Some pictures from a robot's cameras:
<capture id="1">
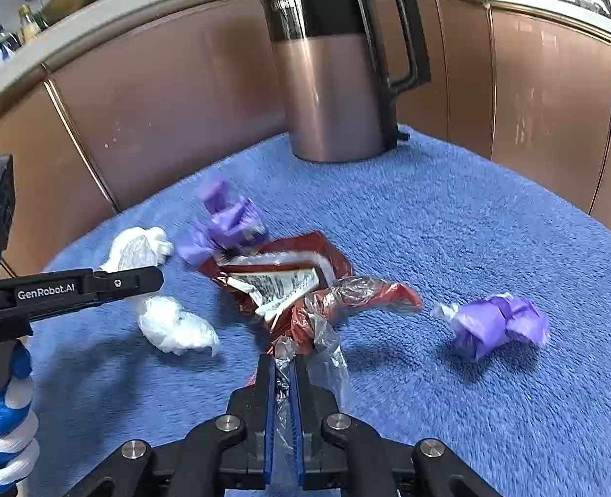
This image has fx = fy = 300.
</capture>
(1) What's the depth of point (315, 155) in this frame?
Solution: Roughly 38.0 cm.
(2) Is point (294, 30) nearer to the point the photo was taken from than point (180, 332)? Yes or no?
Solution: No.
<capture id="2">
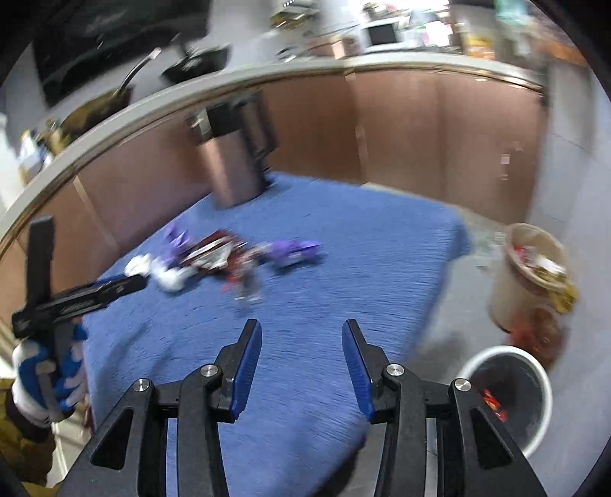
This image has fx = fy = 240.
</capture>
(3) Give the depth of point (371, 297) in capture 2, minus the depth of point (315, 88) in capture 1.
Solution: -7.9 cm.
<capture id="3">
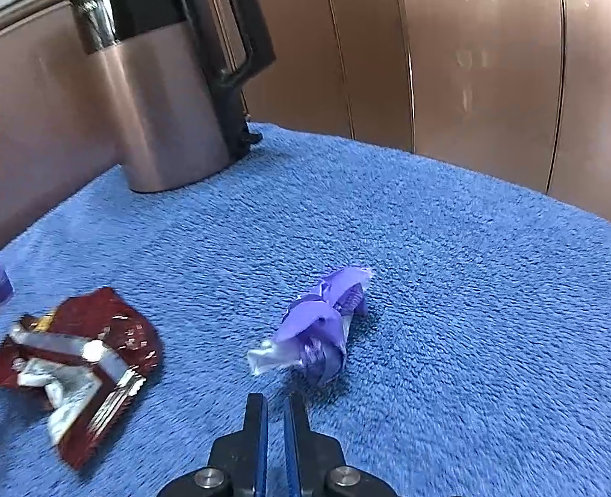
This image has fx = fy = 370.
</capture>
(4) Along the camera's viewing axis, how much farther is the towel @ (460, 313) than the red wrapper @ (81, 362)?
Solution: Roughly 3.0 cm.
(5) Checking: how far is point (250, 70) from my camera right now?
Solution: Roughly 31.5 cm.
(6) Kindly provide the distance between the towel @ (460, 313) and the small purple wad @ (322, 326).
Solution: Roughly 8.4 cm.
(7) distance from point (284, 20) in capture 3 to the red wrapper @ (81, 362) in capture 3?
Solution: Roughly 70.4 cm.
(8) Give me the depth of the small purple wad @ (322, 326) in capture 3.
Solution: Roughly 14.7 cm.
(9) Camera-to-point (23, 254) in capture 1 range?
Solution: Roughly 36.8 cm.
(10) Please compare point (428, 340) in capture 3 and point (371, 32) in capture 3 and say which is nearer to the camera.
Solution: Point (428, 340) in capture 3.
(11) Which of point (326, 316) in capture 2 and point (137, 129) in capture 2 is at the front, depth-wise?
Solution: Point (326, 316) in capture 2.
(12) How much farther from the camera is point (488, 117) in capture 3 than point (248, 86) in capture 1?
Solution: 42.1 cm.
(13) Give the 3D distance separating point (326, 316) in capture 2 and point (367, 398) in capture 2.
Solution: Roughly 17.6 cm.
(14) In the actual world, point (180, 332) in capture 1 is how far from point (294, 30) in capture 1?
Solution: Roughly 33.1 cm.
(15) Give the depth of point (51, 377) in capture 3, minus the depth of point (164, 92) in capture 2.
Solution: -25.9 cm.
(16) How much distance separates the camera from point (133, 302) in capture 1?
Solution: Roughly 16.8 cm.
